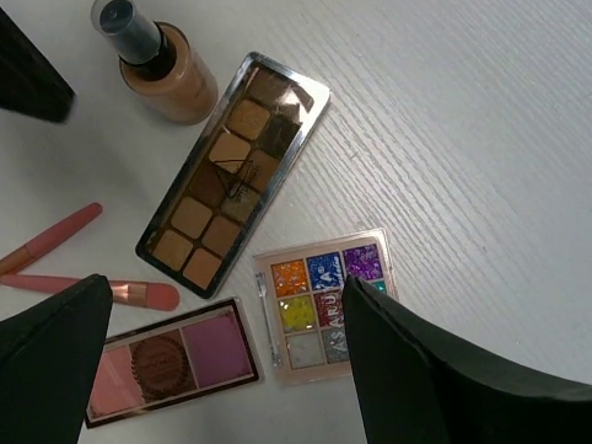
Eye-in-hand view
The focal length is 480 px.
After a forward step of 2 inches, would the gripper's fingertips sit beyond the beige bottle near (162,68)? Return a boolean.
false
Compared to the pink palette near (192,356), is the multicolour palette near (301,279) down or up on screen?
up
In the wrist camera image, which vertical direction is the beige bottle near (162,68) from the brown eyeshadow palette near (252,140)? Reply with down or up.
up
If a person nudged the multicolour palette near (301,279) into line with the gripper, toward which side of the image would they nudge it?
left
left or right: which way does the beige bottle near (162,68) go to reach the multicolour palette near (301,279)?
right
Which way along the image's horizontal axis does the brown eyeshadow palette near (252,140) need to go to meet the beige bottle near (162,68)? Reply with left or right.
left
